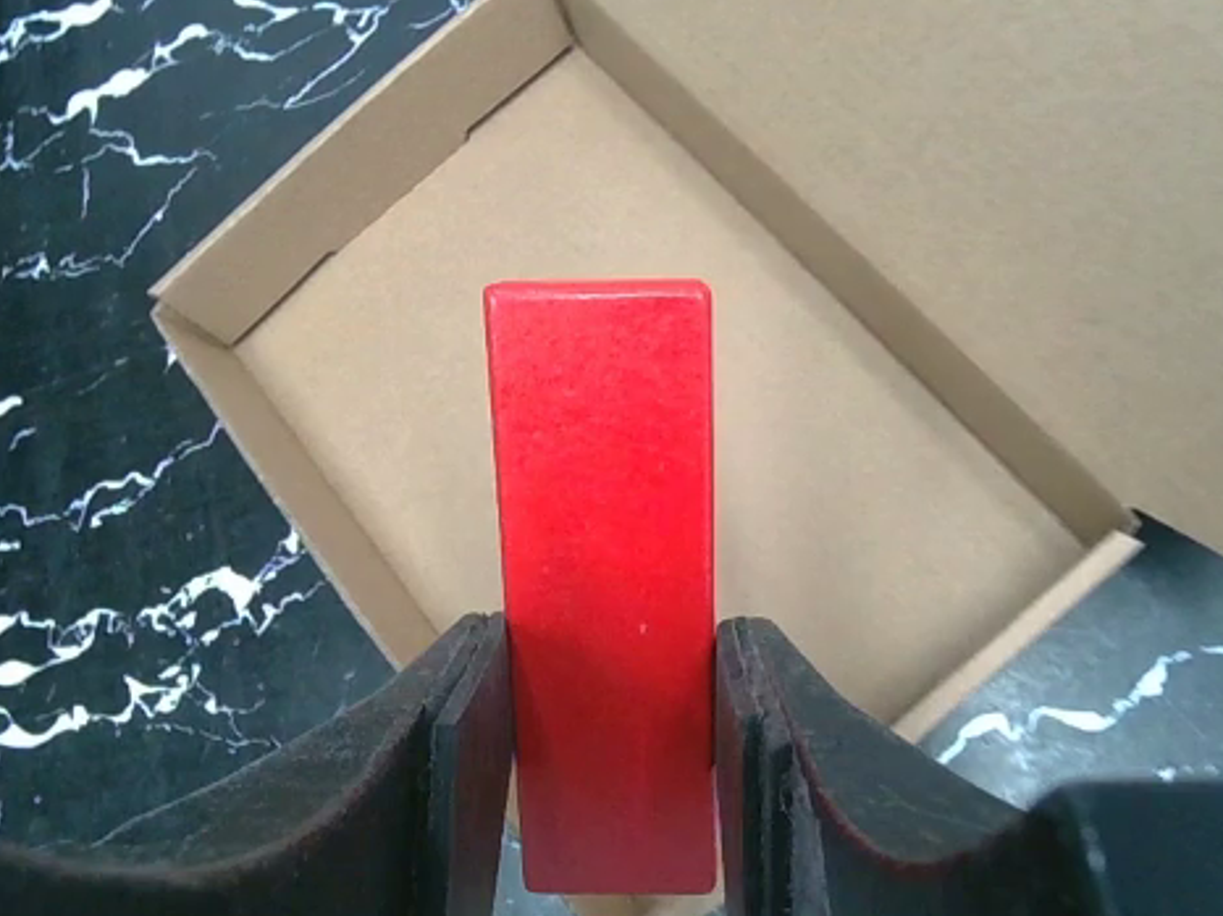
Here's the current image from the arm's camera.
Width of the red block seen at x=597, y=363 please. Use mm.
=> 27
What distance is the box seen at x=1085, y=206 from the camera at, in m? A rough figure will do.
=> 0.19
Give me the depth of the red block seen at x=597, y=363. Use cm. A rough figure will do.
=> 13
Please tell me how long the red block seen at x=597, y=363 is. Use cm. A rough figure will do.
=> 8
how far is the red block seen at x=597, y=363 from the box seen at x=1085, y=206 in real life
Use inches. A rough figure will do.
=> 4
